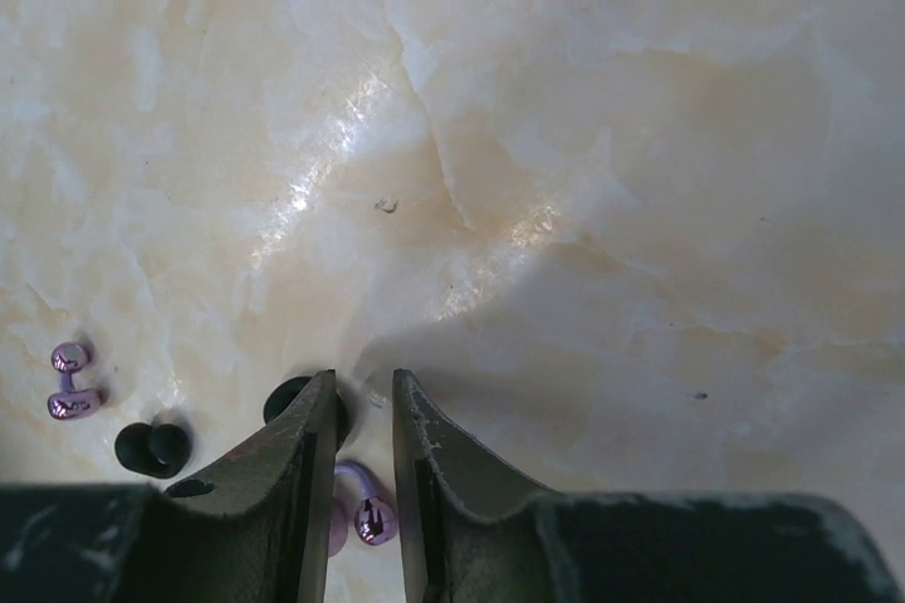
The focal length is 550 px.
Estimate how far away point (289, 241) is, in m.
0.161
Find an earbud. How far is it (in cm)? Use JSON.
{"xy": [71, 405], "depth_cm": 20.3}
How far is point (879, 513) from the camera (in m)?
0.109
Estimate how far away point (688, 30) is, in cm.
10.9
